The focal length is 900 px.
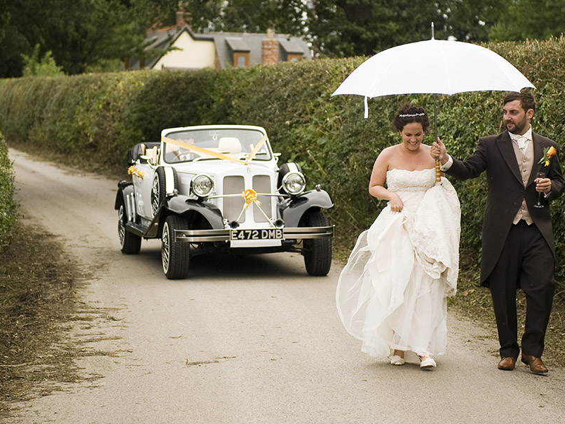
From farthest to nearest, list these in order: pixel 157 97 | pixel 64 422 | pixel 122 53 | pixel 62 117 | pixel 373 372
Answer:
pixel 122 53, pixel 62 117, pixel 157 97, pixel 373 372, pixel 64 422

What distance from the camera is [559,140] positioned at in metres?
8.59

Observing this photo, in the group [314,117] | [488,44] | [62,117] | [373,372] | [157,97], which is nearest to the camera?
[373,372]

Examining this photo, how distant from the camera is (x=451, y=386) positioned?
6.19 metres

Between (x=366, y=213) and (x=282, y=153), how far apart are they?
11.2 feet

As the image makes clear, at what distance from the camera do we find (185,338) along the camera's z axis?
769 centimetres

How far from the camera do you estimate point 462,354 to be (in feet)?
23.7

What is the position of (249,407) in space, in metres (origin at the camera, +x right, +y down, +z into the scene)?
(-0.21, 1.24, 5.72)

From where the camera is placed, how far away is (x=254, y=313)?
28.8 ft

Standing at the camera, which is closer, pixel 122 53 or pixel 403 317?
pixel 403 317

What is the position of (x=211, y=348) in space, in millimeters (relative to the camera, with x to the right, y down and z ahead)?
(-581, 1112, 7367)

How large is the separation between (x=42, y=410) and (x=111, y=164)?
76.9 feet

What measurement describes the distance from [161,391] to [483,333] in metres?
3.30

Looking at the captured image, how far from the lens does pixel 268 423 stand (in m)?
5.39

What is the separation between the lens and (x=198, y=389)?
6145mm

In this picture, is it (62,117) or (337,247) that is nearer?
(337,247)

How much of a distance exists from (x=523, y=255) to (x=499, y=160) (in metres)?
0.72

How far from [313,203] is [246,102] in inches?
347

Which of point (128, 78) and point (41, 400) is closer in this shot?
point (41, 400)

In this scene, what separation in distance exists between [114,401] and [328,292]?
4.39 meters

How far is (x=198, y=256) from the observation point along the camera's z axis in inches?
501

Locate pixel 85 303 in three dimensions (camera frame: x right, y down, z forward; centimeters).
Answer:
(-203, 95, 930)

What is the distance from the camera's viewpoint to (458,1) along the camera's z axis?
122 feet
